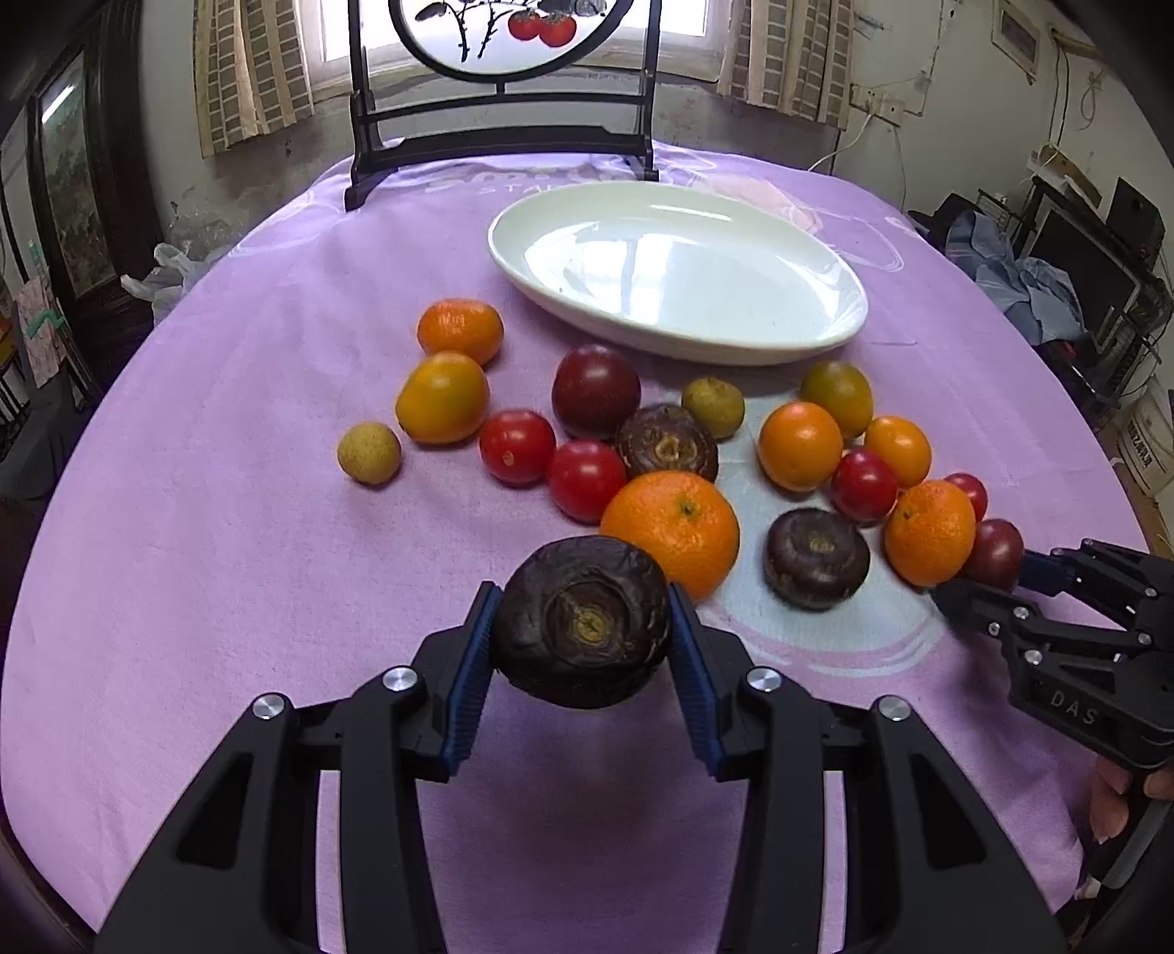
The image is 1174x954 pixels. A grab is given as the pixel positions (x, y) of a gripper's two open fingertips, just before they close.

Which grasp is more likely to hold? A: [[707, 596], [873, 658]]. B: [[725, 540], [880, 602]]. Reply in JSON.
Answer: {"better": "B", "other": "misses"}

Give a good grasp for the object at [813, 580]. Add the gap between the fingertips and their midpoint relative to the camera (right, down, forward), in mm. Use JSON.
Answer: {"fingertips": [[754, 502], [861, 621]], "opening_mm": 65, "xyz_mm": [88, 30, 155]}

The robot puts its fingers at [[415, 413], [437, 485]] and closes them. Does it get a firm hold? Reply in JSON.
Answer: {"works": false, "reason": "misses"}

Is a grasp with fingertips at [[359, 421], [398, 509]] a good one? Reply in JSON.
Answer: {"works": true}

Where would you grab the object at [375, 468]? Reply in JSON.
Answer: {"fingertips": [[342, 429], [409, 505]]}

